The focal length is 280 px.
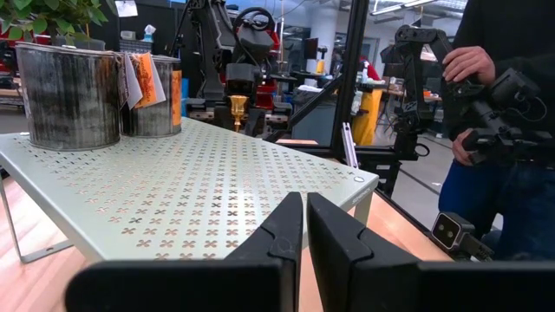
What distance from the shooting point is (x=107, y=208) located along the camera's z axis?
0.574ft

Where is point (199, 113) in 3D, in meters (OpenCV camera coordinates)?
(-0.138, -0.079, 0.484)

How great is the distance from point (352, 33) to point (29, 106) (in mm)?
696

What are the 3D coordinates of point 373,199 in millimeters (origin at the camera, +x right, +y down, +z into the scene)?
(198, 87, 592)

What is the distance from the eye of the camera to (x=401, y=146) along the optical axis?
89.8cm

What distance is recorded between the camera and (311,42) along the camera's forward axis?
174.76 inches

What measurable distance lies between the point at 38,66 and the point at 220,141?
0.179 m

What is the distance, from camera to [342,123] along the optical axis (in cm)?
80.7

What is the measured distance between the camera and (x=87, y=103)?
261 mm

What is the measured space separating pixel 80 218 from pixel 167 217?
0.156ft

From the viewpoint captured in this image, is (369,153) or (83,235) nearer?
(83,235)

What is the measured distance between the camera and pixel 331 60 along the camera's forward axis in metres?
4.337

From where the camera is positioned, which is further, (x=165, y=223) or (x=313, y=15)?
(x=313, y=15)

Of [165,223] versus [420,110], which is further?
[420,110]

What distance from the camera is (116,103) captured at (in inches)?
11.59

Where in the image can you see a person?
(469,64)

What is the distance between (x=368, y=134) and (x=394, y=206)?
3004 millimetres

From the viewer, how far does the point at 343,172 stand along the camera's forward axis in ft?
0.917
